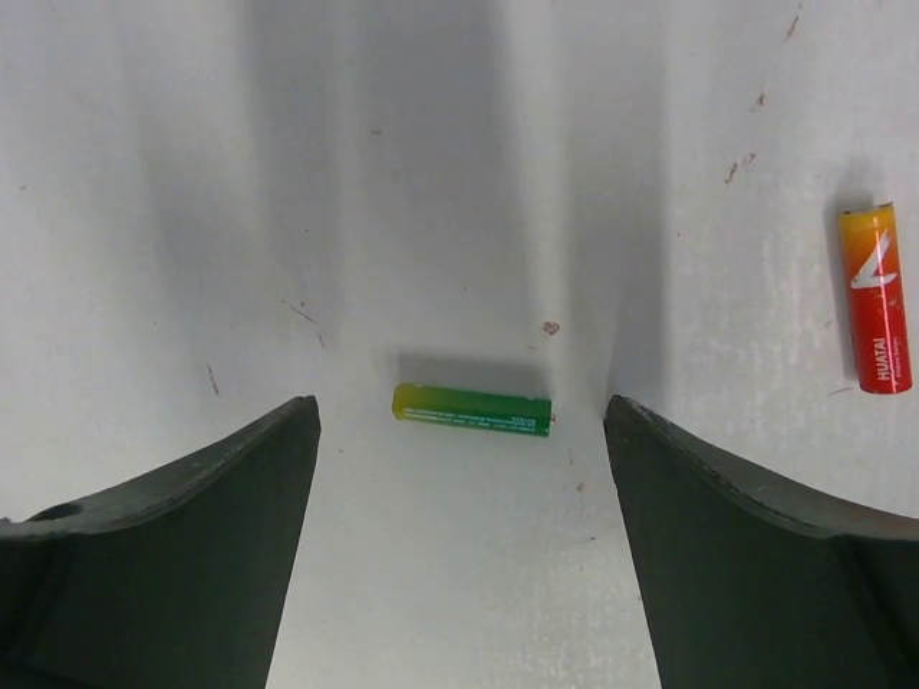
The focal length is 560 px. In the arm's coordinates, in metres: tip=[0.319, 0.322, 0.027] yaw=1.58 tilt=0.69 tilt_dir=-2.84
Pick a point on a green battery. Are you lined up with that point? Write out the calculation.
Green battery: at (473, 409)
Spot straight below the gripper: (465, 406)
Gap right in the picture ≈ 0.002 m
Gap up in the picture ≈ -0.001 m
Picture right, in the arm's axes = (cos(yaw), sin(yaw)) = (cos(1.58), sin(1.58)) = (-0.009, 1.000)
Picture up, in the arm's axes = (-sin(yaw), cos(yaw)) = (-1.000, -0.009)
Move = gap right × picture right + gap up × picture up = 0.002 × (-0.009, 1.000) + (-0.001) × (-1.000, -0.009) = (0.001, 0.002) m
Goal = tip + move = (0.319, 0.322) + (0.001, 0.002) = (0.320, 0.324) m
Length of the move = √(0.001² + 0.002²) = 0.002 m
Lined up (within 0.02 m)? 0.002 < 0.02, so yes
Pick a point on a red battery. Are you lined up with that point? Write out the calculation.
Red battery: at (875, 297)
Spot straight below the gripper: (465, 406)
Gap right in the picture ≈ 0.094 m
Gap up in the picture ≈ 0.032 m
Picture right, in the arm's axes = (cos(yaw), sin(yaw)) = (cos(1.58), sin(1.58)) = (-0.009, 1.000)
Picture up, in the arm's axes = (-sin(yaw), cos(yaw)) = (-1.000, -0.009)
Move = gap right × picture right + gap up × picture up = 0.094 × (-0.009, 1.000) + 0.032 × (-1.000, -0.009) = (-0.033, 0.094) m
Goal = tip + move = (0.319, 0.322) + (-0.033, 0.094) = (0.286, 0.416) m
Length of the move = √((-0.033)² + 0.094²) = 0.100 m
Lined up (within 0.02 m)? 0.100 ≥ 0.02, so no
